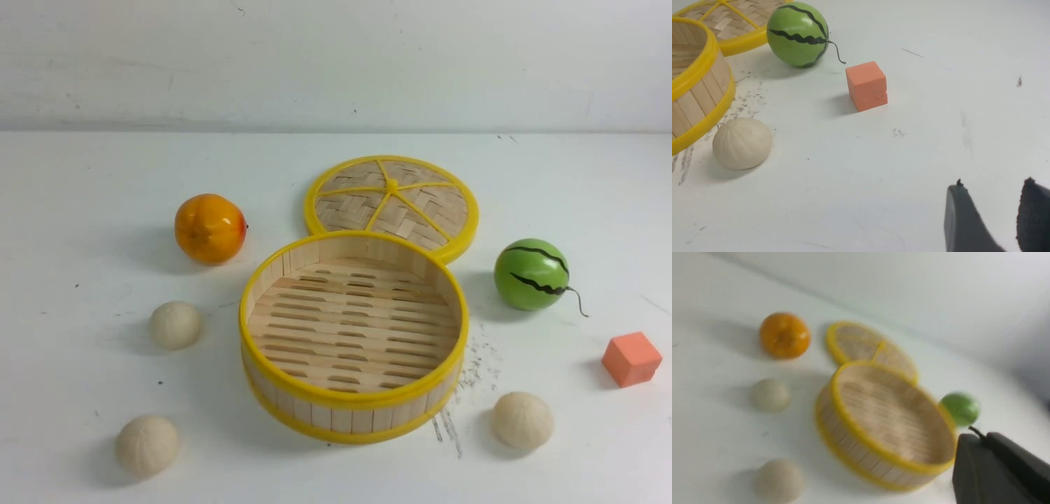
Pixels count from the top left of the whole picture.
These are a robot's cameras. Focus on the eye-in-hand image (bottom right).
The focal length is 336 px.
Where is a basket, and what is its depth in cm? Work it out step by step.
Pixel: (870, 444)
Edges: (832, 377), (936, 476)
Size in the image = √((936 - 832)² + (476 - 377)²) = 144 px
Actual size ≈ 19.1 cm
Depth = focal length × actual size / size in the image = 336 × 19.1 / 144 = 44.6 cm
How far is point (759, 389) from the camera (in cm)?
44.9
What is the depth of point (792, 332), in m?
0.511
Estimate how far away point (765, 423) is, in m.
0.436
